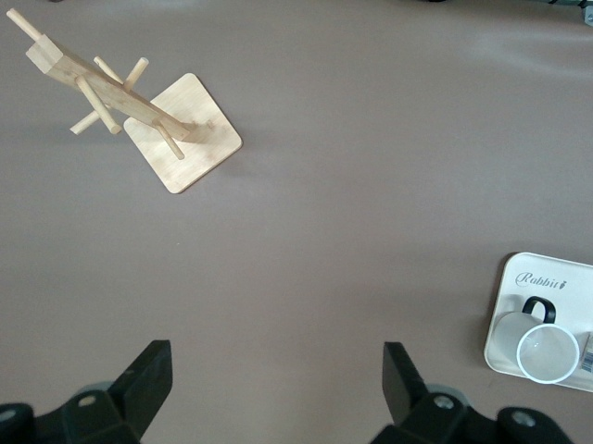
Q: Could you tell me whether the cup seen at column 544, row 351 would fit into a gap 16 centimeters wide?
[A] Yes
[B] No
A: [A] Yes
